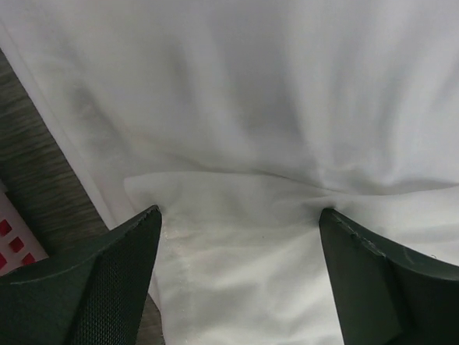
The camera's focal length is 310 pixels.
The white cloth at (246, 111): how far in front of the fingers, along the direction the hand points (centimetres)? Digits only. 2.5
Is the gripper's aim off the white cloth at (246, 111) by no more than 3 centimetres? No
